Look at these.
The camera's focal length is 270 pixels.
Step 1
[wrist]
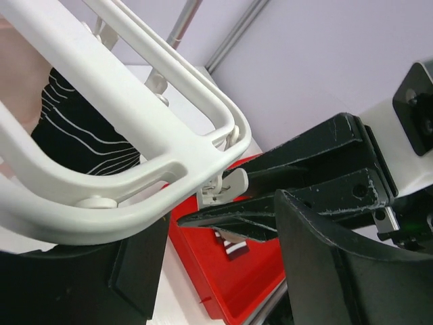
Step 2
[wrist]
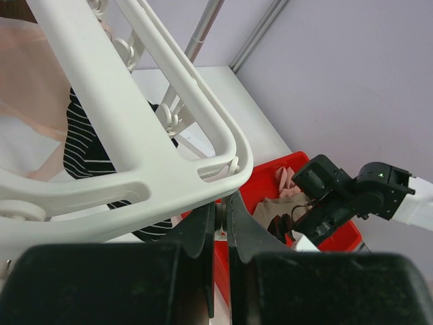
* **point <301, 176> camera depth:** 44 cm
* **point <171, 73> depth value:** 16 cm
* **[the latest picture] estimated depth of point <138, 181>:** 10 cm
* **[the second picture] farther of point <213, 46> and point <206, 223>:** point <213, 46>
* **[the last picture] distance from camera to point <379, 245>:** 80 cm
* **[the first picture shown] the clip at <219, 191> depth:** 17 cm
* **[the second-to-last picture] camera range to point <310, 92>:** 81 cm
